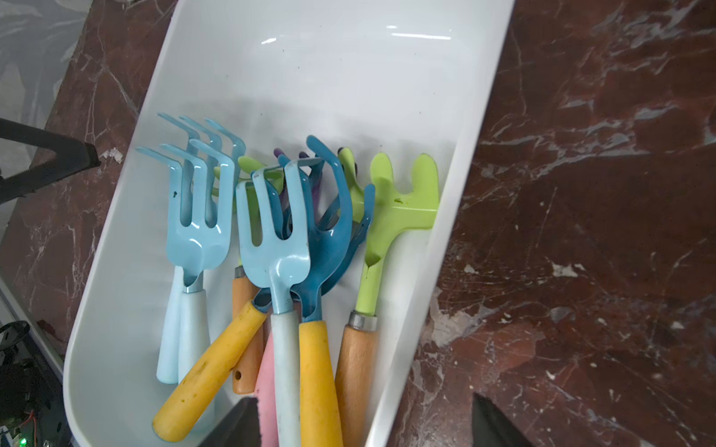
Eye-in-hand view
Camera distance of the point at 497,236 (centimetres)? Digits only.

18.6

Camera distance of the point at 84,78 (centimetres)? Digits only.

45.7

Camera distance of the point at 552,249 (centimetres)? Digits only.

17.3

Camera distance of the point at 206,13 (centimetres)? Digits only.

25.0

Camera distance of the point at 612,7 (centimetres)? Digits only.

18.3

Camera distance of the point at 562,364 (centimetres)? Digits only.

16.1

